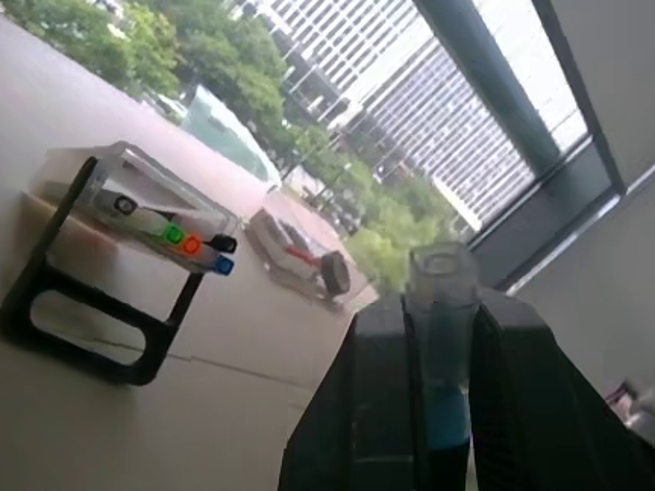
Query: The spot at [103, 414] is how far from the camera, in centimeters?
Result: 28.5 centimeters
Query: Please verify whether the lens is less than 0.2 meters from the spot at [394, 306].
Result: yep
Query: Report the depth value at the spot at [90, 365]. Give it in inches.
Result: 11.7 inches
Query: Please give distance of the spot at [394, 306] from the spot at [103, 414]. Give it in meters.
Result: 0.235 meters
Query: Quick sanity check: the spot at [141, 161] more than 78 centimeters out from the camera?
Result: nope
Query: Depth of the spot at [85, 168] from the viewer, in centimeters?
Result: 31.9 centimeters
